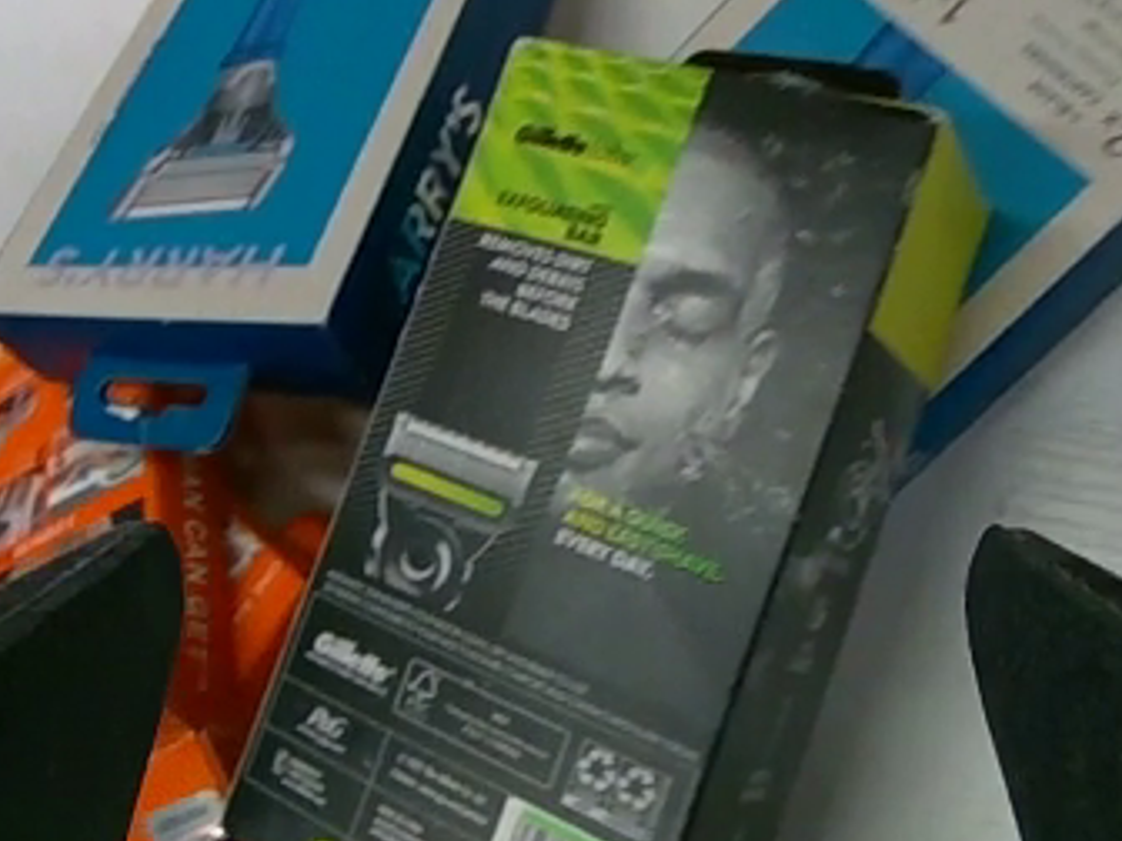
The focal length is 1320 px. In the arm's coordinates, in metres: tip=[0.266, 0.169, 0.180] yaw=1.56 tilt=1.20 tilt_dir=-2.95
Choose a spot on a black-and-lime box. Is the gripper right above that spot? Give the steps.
Black-and-lime box: at (539, 712)
Where the gripper would land: (921, 640)
Offset right in the picture: about -0.051 m
Offset up in the picture: about -0.018 m
Picture right, in the arm's axes = (cos(yaw), sin(yaw)) = (cos(1.56), sin(1.56)) = (0.011, 1.000)
Picture up, in the arm's axes = (-sin(yaw), cos(yaw)) = (-1.000, 0.011)
Move = offset right * picture right + offset up * picture up = -0.051 * (0.011, 1.000) + (-0.018) * (-1.000, 0.011) = (0.017, -0.051) m
New position = tip + move = (0.266, 0.169) + (0.017, -0.051) = (0.283, 0.118) m
Distance to move = sqrt(0.017^2 + (-0.051)^2) = 0.054 m
Lined up (within 0.02 m)? 0.054 >= 0.02, so no
